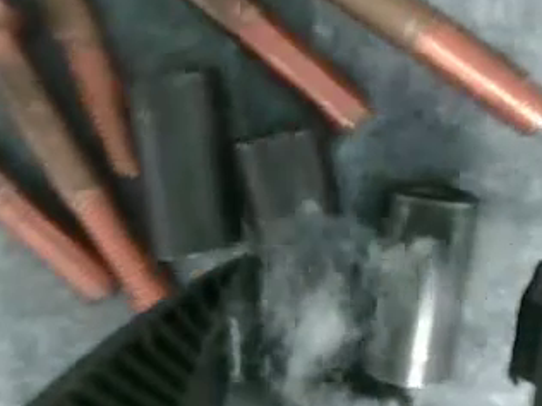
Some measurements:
Measure how far point (x=270, y=31) and point (x=239, y=55) are from each other. [centimetres]
1.2 cm
quick check: point (x=26, y=167) or point (x=277, y=191) closer to cam?
point (x=277, y=191)
Looking at this photo, what's the depth of point (x=311, y=91)? [centimetres]
14.1 cm
Calculate the distance from point (x=311, y=91) to point (x=26, y=167). [centimetres]
6.4 cm
Find the distance between point (x=273, y=91) and the camera. [centimetres]
15.0 cm
Checking: how far is point (x=270, y=31) from my camera right now? [centimetres]
14.0 cm
